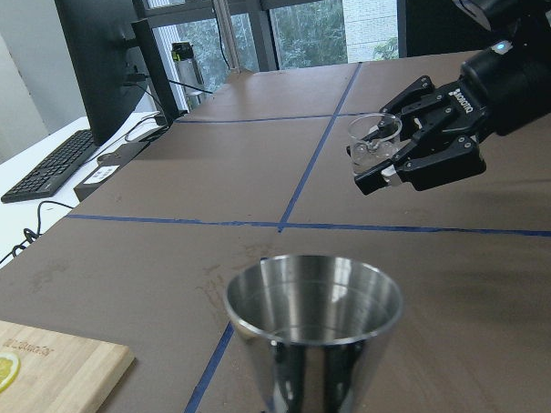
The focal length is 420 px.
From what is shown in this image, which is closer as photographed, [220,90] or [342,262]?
[342,262]

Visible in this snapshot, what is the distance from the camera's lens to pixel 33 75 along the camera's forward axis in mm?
2078

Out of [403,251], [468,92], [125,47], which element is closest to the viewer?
[468,92]

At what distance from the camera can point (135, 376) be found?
1.358 feet

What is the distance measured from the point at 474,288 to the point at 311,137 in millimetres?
471

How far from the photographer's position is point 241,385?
15.08 inches

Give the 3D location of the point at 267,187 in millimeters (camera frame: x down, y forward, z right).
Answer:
(-30, 687, -13)

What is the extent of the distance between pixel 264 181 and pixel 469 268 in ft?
1.17

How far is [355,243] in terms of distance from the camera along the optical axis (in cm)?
52.5

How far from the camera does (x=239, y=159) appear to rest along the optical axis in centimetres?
79.9

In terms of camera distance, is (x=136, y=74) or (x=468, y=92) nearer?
(x=468, y=92)

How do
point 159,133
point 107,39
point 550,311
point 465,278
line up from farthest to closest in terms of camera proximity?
point 159,133 → point 107,39 → point 465,278 → point 550,311

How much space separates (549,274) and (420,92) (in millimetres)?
231

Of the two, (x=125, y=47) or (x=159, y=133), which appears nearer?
(x=125, y=47)

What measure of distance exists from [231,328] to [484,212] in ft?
1.12

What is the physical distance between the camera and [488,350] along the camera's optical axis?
36.7cm

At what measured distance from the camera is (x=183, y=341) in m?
0.44

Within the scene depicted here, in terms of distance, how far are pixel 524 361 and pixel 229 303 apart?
0.868ft

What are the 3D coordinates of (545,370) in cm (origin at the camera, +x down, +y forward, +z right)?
(13.4, 34.2, 21.9)

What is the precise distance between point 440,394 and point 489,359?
5.6 centimetres

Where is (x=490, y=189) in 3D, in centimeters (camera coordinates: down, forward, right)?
(-2.3, 56.9, 28.9)

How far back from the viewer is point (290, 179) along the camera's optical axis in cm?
69.7

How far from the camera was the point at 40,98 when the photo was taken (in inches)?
83.57
